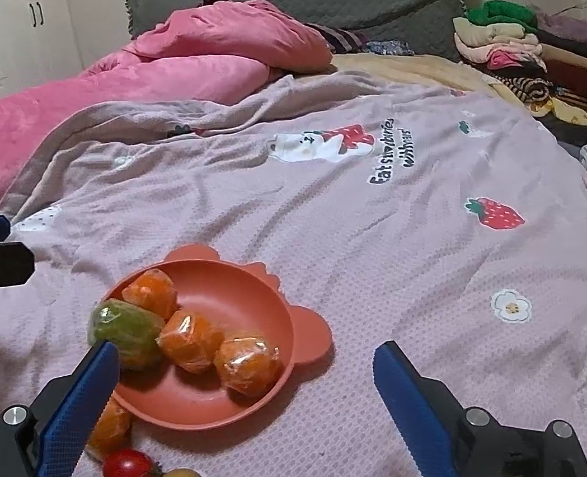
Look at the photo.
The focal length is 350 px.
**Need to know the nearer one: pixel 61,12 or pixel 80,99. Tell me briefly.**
Of pixel 61,12 and pixel 80,99, nearest the camera position is pixel 80,99.

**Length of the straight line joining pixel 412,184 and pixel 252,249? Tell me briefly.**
A straight line from pixel 412,184 to pixel 252,249 would be 20.7 centimeters long.

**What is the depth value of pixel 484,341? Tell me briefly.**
The camera sees pixel 484,341 at a depth of 20.1 centimeters.

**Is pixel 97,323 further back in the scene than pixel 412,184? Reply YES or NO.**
NO

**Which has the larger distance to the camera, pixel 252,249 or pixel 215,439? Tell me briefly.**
Depth comparison of pixel 252,249 and pixel 215,439: the farther is pixel 252,249.

